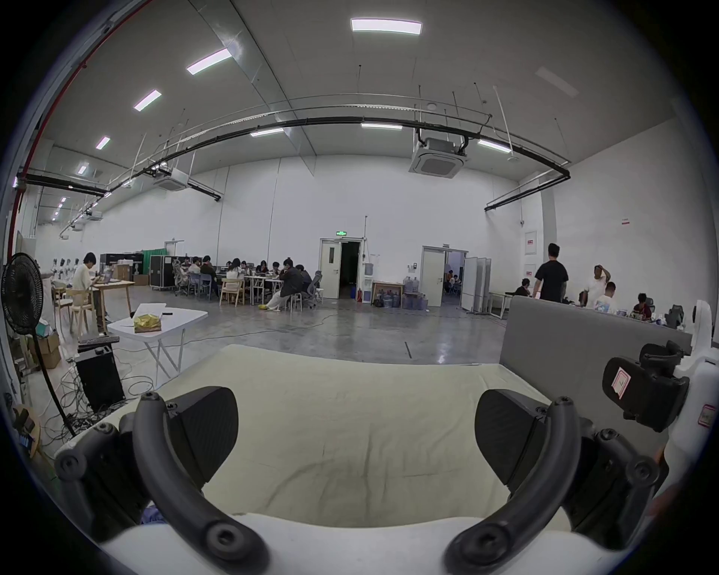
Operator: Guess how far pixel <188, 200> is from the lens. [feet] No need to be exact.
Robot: 23
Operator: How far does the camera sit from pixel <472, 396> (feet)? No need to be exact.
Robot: 3
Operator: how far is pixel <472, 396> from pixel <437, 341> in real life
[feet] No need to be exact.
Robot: 9
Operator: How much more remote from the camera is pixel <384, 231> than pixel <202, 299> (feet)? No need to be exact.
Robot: 7
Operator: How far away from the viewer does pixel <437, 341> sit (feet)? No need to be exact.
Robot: 11
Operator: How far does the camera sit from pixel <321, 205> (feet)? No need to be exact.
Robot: 23
